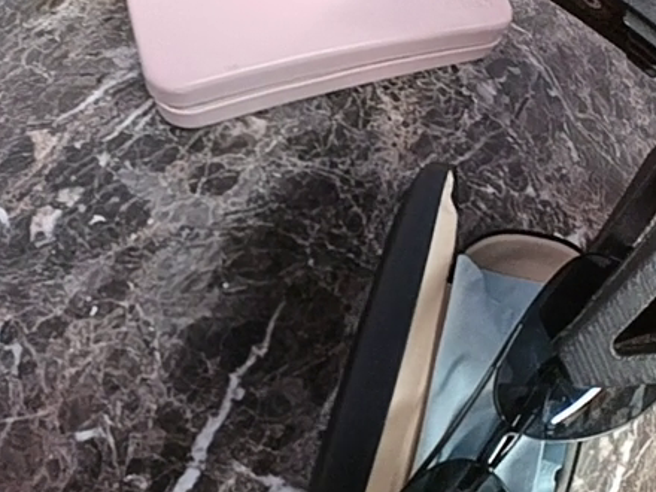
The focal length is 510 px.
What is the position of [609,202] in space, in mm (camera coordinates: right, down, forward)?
(137, -21, 223)

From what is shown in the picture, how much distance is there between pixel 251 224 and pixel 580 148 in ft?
0.534

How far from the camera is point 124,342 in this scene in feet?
0.567

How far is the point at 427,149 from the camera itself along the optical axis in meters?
0.213

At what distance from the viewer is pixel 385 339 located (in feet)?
0.457

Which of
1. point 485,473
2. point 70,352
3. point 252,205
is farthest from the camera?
point 252,205

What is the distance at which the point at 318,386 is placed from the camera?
0.180 m

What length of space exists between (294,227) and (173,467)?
0.327 feet

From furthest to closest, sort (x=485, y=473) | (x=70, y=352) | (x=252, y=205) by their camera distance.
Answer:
(x=252, y=205) > (x=70, y=352) > (x=485, y=473)

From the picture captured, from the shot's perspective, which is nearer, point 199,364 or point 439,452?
point 439,452

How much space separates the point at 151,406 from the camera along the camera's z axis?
0.553 feet

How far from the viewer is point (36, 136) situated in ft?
0.615

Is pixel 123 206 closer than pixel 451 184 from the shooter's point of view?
No

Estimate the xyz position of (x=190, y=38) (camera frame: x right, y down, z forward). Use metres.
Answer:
(-0.051, -0.078, 0.177)

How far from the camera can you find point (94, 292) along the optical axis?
0.176m

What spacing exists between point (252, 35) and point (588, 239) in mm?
170

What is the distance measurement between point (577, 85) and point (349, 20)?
13.3cm

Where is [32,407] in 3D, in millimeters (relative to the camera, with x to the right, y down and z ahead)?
(-108, 60, 160)

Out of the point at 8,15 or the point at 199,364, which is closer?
the point at 199,364

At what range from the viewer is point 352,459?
5.01 inches

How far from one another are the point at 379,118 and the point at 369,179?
0.096 feet

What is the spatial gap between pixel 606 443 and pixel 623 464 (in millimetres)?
16

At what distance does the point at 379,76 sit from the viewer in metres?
0.213
